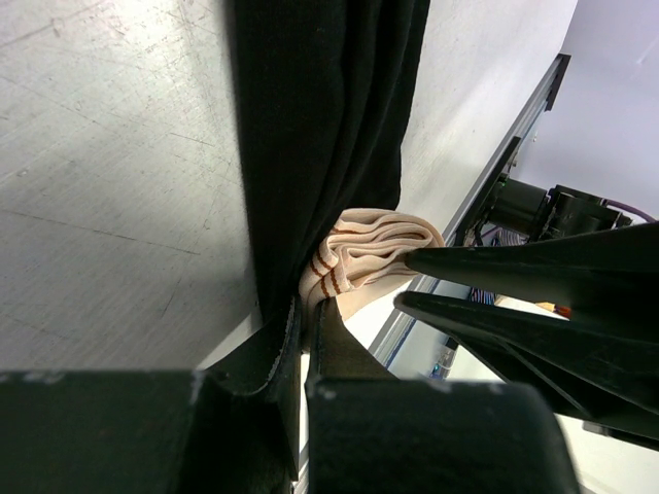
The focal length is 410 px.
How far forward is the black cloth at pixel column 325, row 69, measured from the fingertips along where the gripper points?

Roughly 30 mm

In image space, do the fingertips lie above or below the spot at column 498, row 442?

Above

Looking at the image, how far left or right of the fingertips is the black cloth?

Right 4 mm

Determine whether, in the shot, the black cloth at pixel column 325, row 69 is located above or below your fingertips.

Above

